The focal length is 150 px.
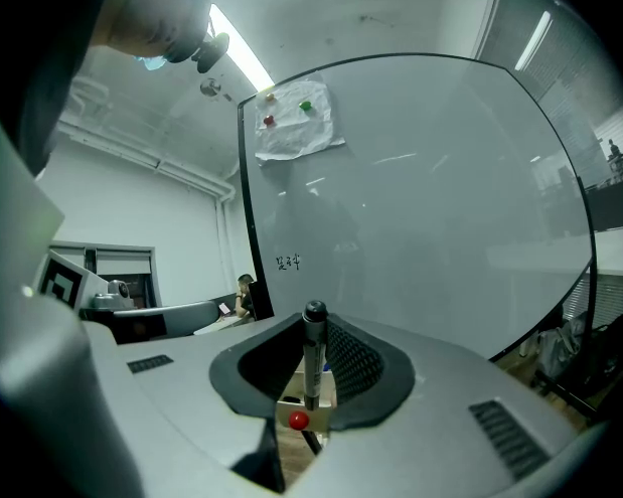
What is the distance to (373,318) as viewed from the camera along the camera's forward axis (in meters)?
0.248

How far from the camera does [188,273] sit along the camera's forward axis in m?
1.863

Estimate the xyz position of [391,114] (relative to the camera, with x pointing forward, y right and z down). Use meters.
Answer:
(0.243, 0.176, -0.300)

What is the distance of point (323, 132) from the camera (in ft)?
0.917

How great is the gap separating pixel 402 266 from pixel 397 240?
4.5cm

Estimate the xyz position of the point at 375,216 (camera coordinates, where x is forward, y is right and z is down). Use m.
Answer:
(0.254, 0.115, -0.057)

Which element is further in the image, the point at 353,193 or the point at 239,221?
the point at 239,221

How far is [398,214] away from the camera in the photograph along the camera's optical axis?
0.799 feet

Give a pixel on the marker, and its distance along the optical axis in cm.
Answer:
(313, 363), 10.7 cm

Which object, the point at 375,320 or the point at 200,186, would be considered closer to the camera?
the point at 375,320

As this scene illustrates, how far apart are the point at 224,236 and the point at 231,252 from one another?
1.030 ft

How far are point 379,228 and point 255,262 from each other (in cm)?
25.6

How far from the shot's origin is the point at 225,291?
2350 millimetres

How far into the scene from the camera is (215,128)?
6.202 ft

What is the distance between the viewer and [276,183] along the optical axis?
12.02 inches

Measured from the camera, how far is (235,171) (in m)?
2.572

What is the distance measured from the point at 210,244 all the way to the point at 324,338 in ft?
9.383

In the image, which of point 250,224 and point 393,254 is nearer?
point 393,254
